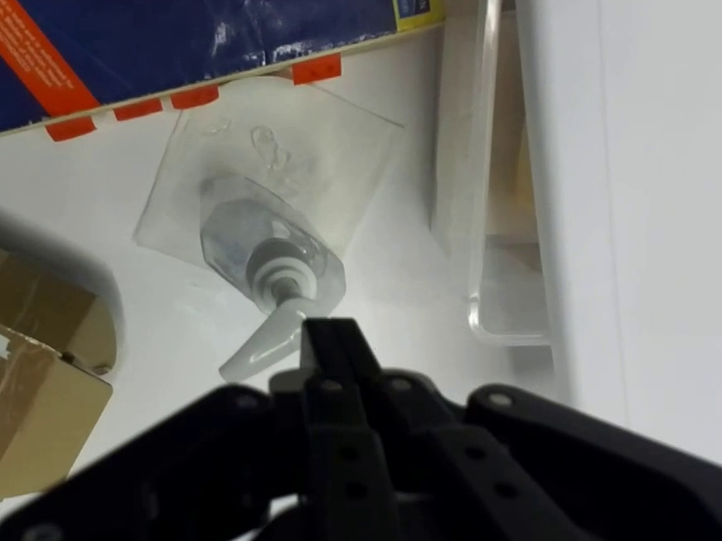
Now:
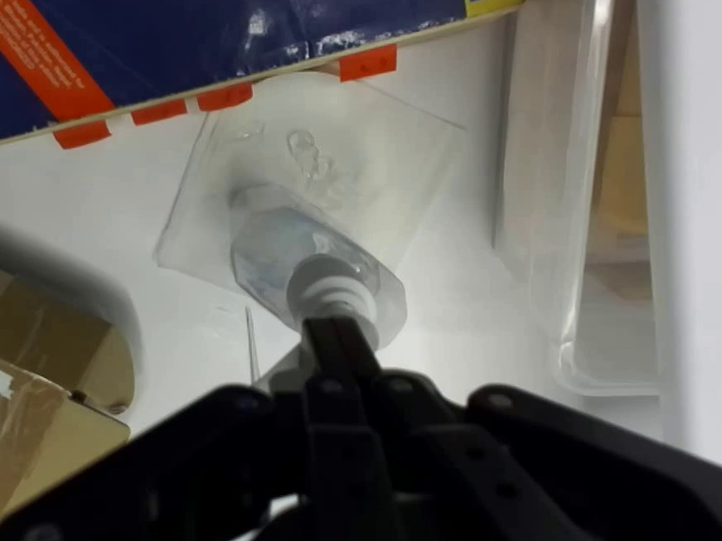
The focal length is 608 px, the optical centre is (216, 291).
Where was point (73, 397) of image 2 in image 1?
[63, 357]
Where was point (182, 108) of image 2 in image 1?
[158, 107]
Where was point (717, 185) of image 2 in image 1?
[583, 169]
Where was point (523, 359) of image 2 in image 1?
[458, 329]
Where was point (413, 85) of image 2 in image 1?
[358, 88]
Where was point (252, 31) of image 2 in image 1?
[217, 40]
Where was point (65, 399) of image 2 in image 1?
[56, 359]
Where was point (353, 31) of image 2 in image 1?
[302, 42]
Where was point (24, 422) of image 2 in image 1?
[19, 381]
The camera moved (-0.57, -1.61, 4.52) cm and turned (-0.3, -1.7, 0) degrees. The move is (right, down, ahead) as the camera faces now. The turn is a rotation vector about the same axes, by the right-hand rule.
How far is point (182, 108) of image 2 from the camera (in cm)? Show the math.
In image 1: (158, 107)
Lens distortion: small
Without the rotation = (158, 107) rotated by (0.3, 1.7, 0) degrees = (176, 104)
Disparity in x = 176 - 182 = -6 px, too small to triangulate
Depth ~ 28.3 cm
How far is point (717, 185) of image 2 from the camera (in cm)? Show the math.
In image 1: (583, 169)
Lens distortion: small
Without the rotation = (583, 169) rotated by (0.3, 1.7, 0) degrees = (608, 163)
Disparity in x = 608 - 717 = -109 px
Pixels from centre = 608 - 216 = 392 px
Depth = (focal length * move right - pixels from centre * move ahead) / disparity = (608 * (-0.57) - 392 * 4.52) / (-109) = (-346.56 - 1771.84) / (-109) = -2118.4 / (-109) = 19.4 cm
